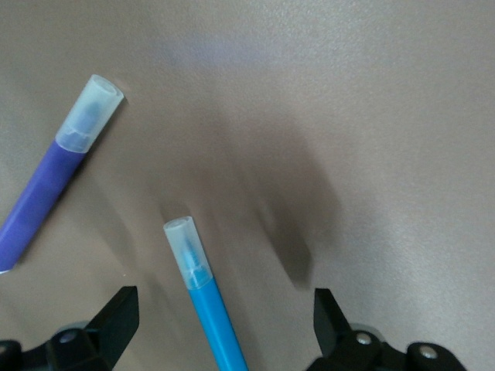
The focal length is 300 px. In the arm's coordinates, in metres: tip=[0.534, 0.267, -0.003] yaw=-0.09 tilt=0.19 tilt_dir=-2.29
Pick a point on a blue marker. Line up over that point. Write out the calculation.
Blue marker: at (209, 310)
Where the gripper would land: (230, 291)
Offset right in the image ≈ -0.011 m
Offset up in the image ≈ -0.005 m
Image right, in the arm's axes = (cos(yaw), sin(yaw)) = (cos(-0.09), sin(-0.09)) = (0.996, -0.090)
Image up, in the arm's axes = (-sin(yaw), cos(yaw)) = (0.090, 0.996)
Move = offset right × image right + offset up × image up = -0.011 × (0.996, -0.090) + (-0.005) × (0.090, 0.996) = (-0.011, -0.004) m
Goal = tip + move = (0.534, 0.267) + (-0.011, -0.004) = (0.523, 0.263) m
Distance to move = √((-0.011)² + (-0.004)²) = 0.012 m
Lined up to begin with (within 0.02 m)? 0.012 < 0.02, so yes
